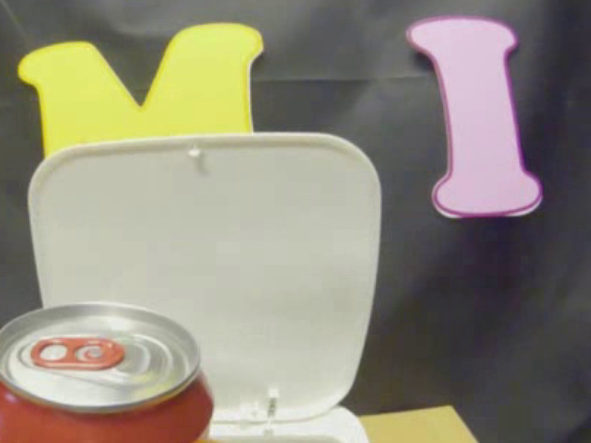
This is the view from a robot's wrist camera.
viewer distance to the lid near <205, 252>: 248 millimetres.
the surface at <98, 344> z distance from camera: 106 millimetres.
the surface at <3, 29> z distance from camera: 565 millimetres.
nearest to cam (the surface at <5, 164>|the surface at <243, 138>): The surface at <243, 138>.
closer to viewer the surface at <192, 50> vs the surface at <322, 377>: The surface at <322, 377>.
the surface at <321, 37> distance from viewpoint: 603 millimetres.
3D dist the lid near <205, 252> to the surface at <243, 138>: 71 millimetres.
